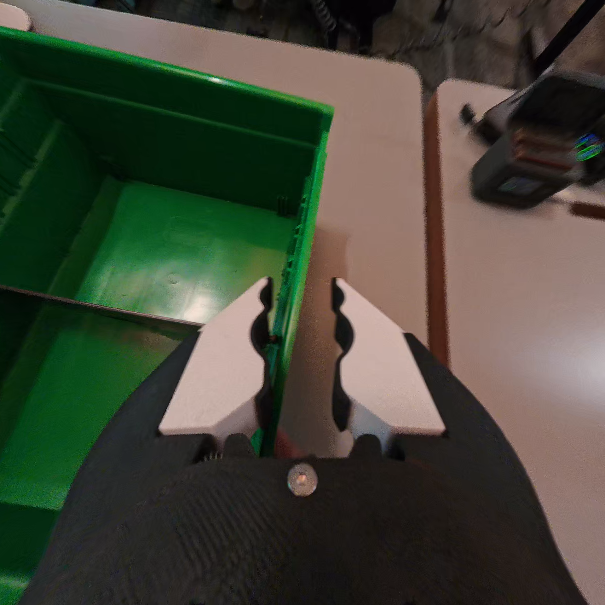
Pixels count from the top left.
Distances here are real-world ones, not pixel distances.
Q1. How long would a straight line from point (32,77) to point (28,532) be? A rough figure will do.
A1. roughly 11 inches

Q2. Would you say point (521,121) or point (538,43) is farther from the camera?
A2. point (538,43)

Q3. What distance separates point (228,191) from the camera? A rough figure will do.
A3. roughly 9 inches

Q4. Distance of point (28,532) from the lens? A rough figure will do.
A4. roughly 6 inches

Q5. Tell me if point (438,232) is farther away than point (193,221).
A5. yes

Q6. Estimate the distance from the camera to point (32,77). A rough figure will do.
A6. roughly 6 inches

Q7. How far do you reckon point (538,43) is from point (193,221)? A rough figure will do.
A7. roughly 95 inches

